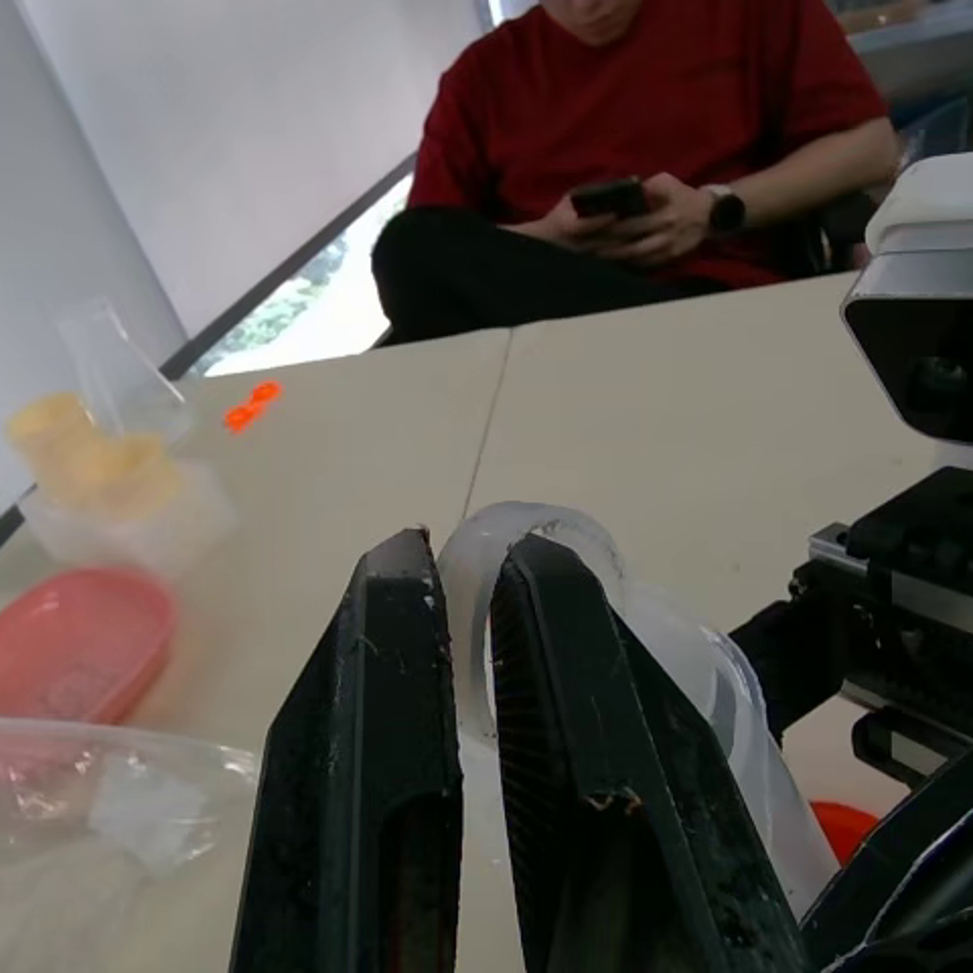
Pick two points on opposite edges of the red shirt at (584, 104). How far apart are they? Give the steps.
True span ≈ 53.1 cm
Opposite edges: (426, 134), (852, 54)
Span in pixels = √((852 − 426)² + (134 − 54)²) = 433 px
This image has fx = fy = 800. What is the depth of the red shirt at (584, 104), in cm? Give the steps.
Distance from the camera = focal length × true span / span in pixels = 800 × 53.1 / 433 = 98.1 cm
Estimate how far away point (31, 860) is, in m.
0.34
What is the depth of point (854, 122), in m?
0.93
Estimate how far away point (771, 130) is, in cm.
97.7
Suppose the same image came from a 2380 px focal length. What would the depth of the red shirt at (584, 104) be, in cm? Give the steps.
Distance from the camera = focal length × true span / span in pixels = 2380 × 53.1 / 433 = 291.9 cm
